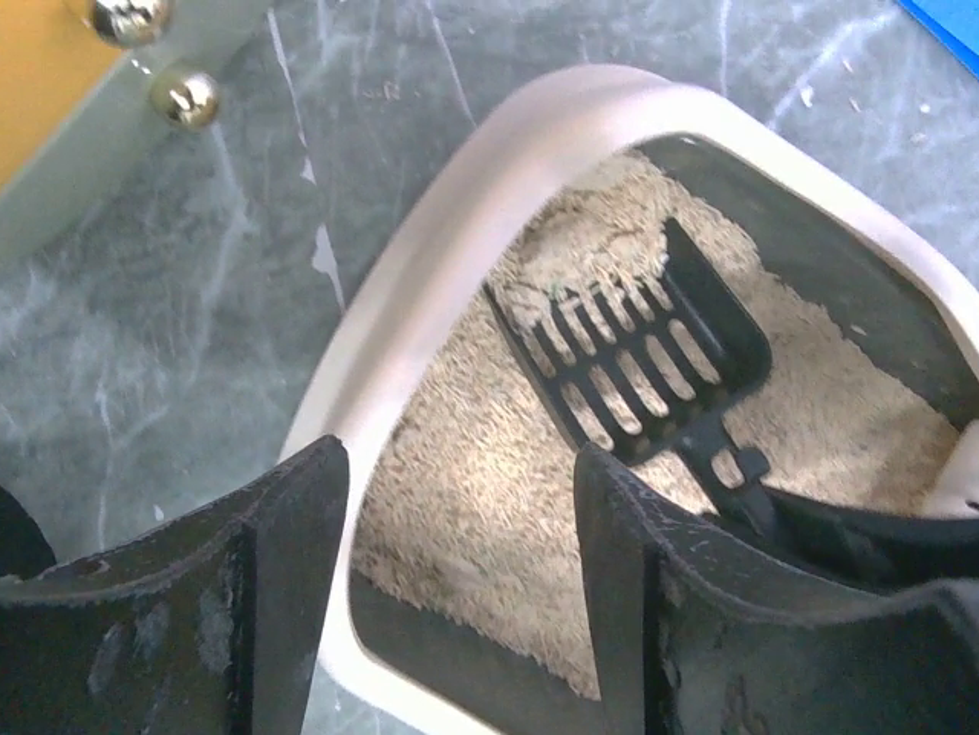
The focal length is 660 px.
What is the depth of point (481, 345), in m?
0.296
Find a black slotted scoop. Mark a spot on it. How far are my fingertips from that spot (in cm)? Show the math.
Where the fingertips would meet: at (459, 449), depth ≈ 14.9 cm
Black slotted scoop: at (580, 356), depth ≈ 30.5 cm
Forward = object depth - fingertip depth = 30.5 - 14.9 = 15.6 cm
Right of the fingertips ≈ 5.0 cm
Down from the fingertips ≈ -2.5 cm
Distance = √(forward² + right² + down²) = √(15.6² + 5.0² + (-2.5)²) = 16.6 cm
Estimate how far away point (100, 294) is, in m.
0.278
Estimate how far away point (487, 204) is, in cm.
21.3
